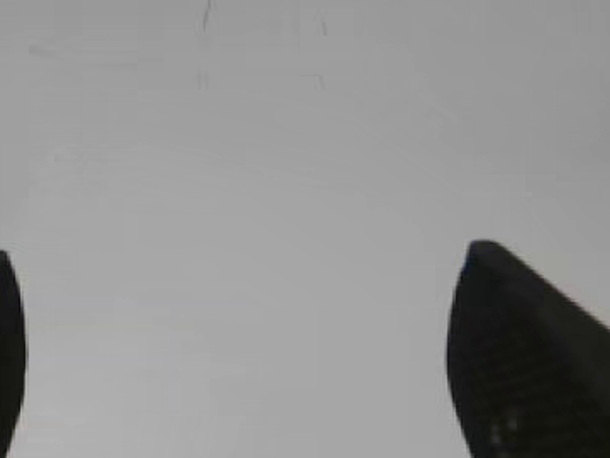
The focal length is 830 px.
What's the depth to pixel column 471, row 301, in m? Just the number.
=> 0.116
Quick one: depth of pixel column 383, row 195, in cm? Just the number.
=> 39.5
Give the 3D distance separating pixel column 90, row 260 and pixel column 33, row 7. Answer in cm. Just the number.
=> 17.2
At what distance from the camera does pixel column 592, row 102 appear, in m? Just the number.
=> 0.430
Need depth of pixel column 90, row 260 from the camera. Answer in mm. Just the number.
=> 369
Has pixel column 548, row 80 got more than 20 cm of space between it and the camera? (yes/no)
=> Yes
